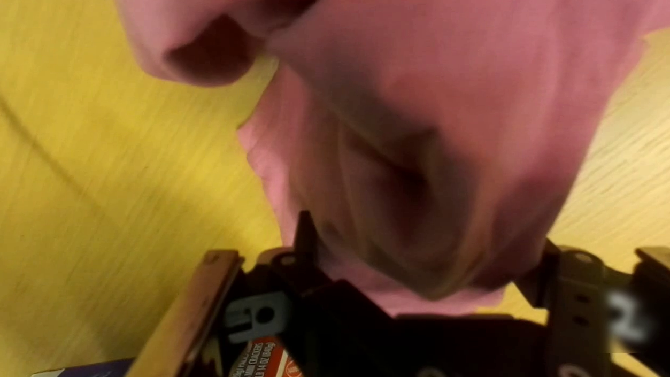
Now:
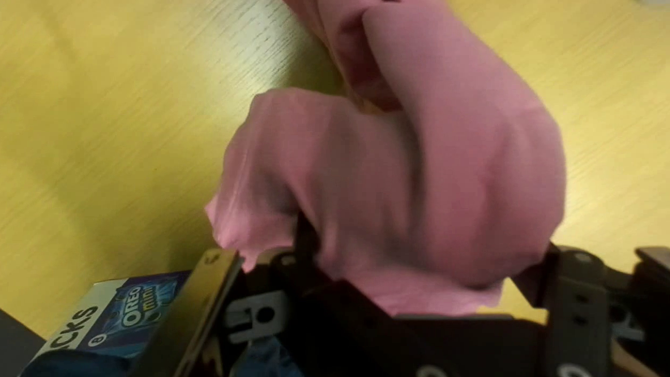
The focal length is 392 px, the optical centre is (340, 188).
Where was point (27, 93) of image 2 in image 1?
out of view
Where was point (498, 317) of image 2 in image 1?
on the gripper
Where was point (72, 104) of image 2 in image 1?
out of view
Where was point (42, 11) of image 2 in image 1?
out of view
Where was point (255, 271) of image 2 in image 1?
on the gripper
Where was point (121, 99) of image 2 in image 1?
out of view
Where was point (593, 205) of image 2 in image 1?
out of view
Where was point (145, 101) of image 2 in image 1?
out of view
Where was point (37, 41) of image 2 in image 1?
out of view
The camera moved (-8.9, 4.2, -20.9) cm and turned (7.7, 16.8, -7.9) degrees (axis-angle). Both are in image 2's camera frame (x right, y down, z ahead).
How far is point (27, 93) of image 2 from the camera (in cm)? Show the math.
Match in image 1: out of view, so can't triangulate
Depth: about 35.1 cm
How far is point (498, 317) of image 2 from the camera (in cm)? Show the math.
Match in image 1: it moves with the camera, so can't triangulate
Depth: about 9.7 cm
